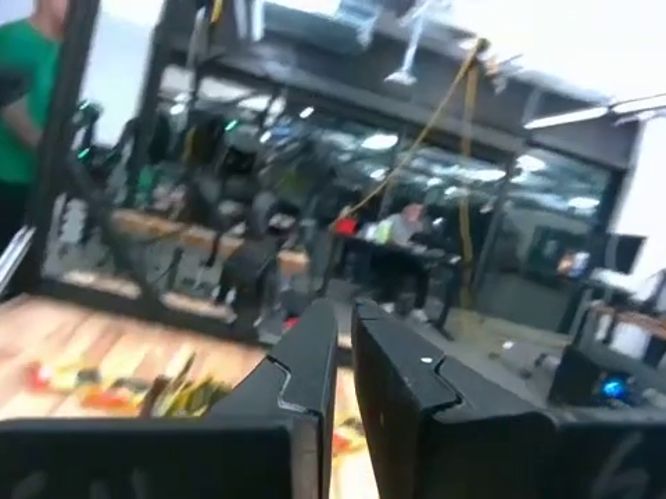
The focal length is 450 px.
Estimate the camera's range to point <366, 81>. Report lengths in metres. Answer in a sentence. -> The distance between the lens and point <366, 81> is 4.45 m.
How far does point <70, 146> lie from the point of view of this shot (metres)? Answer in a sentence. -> Point <70, 146> sits 0.68 m from the camera.
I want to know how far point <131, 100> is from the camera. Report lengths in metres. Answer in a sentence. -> In camera coordinates, point <131, 100> has a depth of 3.17 m.
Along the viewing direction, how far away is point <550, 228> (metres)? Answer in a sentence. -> The camera is separated from point <550, 228> by 4.80 m.
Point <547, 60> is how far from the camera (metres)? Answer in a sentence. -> From where the picture was taken, point <547, 60> is about 4.18 m away.
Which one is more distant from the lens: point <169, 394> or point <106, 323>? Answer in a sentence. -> Of the pair point <169, 394> and point <106, 323>, the one farther out is point <106, 323>.
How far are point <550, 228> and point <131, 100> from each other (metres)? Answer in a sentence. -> Going straight from point <550, 228> to point <131, 100> covers 4.14 m.
